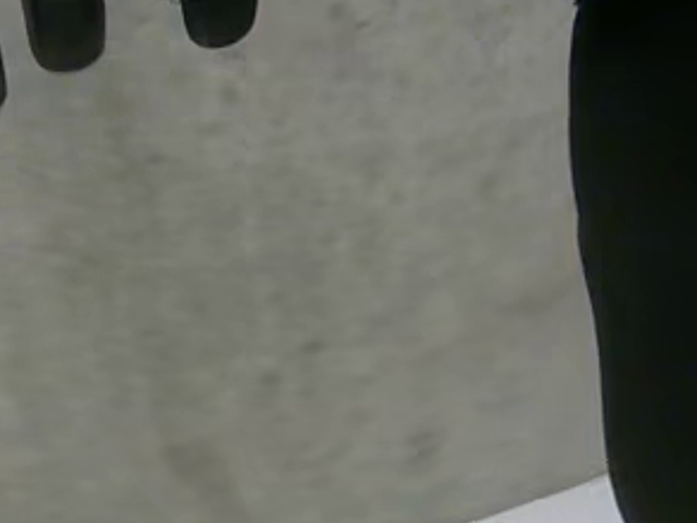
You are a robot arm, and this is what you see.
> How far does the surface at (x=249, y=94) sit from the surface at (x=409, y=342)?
Approximately 8.6 in.
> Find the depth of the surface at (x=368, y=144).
I'd say 28.2 in.
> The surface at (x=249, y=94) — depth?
That's 26.7 in.
